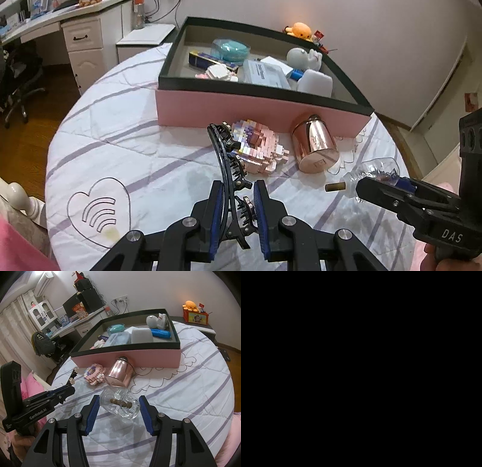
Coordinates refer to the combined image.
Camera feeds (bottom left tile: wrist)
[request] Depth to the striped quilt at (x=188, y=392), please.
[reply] I'd say 4.8 inches.
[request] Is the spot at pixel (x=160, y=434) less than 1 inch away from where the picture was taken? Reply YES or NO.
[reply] NO
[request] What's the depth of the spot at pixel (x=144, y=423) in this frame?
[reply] Maybe 4.8 inches.
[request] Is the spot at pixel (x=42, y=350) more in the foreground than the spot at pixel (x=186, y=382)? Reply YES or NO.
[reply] NO
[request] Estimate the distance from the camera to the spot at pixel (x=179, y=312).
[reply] Close to 33.1 inches.
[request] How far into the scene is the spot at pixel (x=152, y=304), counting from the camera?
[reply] It's about 36.9 inches away.
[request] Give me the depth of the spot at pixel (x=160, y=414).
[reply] It's about 2.9 inches away.
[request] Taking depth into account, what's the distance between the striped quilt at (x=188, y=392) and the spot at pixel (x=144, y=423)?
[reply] They're about 3.6 inches apart.
